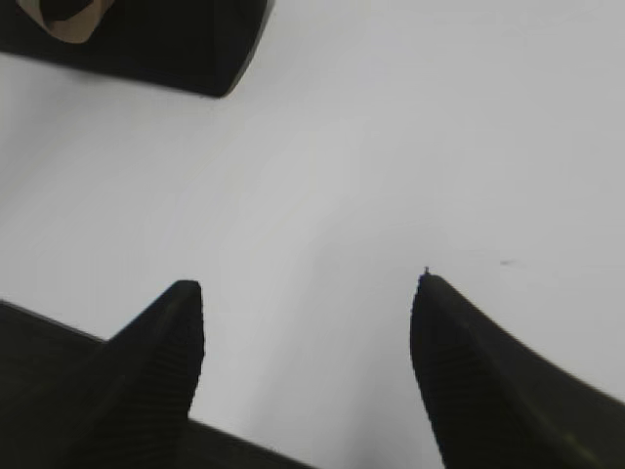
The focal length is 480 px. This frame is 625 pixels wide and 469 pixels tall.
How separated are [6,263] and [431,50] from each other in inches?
16.03

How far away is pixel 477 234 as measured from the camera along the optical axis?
0.38m

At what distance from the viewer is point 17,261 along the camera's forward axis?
0.34 metres

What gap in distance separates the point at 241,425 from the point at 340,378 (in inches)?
2.71

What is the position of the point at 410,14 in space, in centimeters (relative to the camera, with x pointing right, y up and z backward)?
(9.8, 20.8, -49.5)

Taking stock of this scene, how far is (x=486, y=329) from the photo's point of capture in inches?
3.63

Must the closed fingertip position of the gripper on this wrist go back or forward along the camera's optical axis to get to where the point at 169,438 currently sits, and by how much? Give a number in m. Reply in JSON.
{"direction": "back", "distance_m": 0.025}

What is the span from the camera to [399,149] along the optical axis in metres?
0.41

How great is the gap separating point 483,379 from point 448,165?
34.5 cm

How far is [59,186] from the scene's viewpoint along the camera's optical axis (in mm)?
375

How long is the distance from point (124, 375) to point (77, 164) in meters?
0.35

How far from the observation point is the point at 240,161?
39.6 centimetres

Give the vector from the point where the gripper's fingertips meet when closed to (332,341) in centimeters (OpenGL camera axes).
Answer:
(1.3, -6.0, -20.9)

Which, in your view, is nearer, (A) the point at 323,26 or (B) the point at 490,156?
(B) the point at 490,156

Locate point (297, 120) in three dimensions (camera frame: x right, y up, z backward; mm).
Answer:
(-15, 84, -420)

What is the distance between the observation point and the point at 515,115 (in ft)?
1.44

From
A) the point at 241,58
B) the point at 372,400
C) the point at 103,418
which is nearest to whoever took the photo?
the point at 103,418

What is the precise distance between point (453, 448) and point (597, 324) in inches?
12.18

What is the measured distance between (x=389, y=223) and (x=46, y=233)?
0.26 meters

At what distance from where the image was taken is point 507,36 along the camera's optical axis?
48.8 centimetres

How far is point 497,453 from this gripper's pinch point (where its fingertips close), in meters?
0.06

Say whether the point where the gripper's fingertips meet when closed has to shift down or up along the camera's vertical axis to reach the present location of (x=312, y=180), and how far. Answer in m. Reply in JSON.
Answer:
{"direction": "up", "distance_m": 0.055}

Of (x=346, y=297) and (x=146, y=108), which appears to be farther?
(x=146, y=108)

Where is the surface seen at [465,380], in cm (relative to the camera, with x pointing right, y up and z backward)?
(2.8, -3.0, -8.9)

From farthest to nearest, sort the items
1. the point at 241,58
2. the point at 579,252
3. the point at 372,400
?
the point at 241,58 → the point at 579,252 → the point at 372,400

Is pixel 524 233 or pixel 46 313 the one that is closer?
pixel 46 313

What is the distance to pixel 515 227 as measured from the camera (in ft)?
1.26
